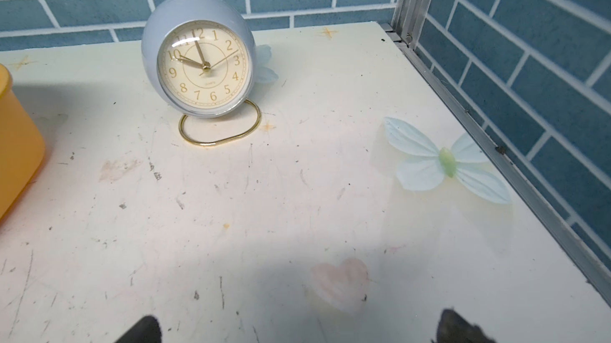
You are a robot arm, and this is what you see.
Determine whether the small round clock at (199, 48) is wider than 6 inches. no
